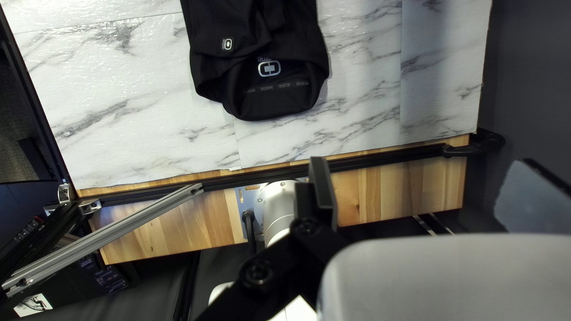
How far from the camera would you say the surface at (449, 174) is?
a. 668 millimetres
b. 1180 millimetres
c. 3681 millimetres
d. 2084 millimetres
a
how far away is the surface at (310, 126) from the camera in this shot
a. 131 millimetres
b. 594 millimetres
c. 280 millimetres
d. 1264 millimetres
b
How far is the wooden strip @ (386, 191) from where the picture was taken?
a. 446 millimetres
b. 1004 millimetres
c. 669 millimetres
c
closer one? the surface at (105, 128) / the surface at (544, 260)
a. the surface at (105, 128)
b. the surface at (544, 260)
b
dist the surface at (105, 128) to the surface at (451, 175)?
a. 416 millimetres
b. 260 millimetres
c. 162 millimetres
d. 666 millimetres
d
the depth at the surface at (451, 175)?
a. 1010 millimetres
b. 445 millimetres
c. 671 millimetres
c
